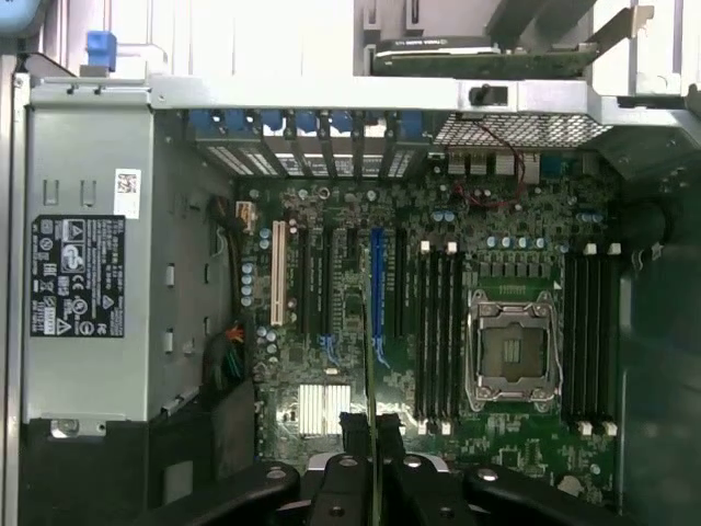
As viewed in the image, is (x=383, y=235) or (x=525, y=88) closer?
(x=525, y=88)

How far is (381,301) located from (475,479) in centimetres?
26.9

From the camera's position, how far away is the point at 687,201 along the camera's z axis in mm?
293

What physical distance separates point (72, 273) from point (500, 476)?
22.4 cm

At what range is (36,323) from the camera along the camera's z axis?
22.4 centimetres

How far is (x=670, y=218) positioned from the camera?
30.7cm

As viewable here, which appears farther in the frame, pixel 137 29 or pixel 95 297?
pixel 137 29

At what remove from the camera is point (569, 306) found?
1.191ft

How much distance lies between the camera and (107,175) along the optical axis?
224 millimetres

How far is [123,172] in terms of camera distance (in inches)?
8.83

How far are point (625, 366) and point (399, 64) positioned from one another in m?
0.30

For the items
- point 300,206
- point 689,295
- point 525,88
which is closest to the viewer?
point 525,88

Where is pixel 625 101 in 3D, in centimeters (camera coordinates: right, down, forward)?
(15.1, -9.1, 23.3)

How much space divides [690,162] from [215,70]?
372 mm

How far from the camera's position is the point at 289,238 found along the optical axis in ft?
1.21

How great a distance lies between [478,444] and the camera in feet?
1.20

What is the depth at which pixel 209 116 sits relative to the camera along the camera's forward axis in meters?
0.25

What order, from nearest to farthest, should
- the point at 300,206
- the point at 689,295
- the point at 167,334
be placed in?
the point at 167,334
the point at 689,295
the point at 300,206

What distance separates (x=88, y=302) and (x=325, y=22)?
31.2cm

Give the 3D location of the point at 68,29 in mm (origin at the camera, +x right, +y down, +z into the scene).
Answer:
(-256, -217, 388)

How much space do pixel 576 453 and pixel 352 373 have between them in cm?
20.4

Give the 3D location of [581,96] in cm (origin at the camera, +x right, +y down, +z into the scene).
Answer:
(11.7, -8.7, 21.6)

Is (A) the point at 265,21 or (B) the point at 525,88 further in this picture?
(A) the point at 265,21
